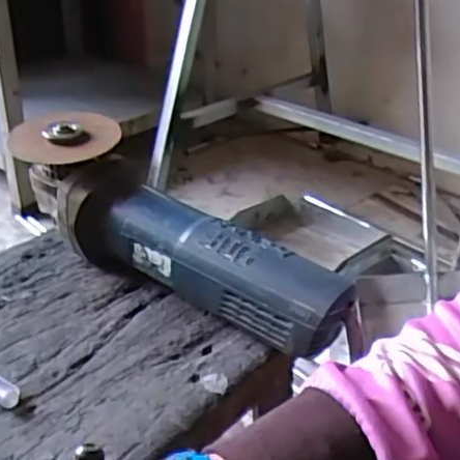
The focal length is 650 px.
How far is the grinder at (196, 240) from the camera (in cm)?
47.8
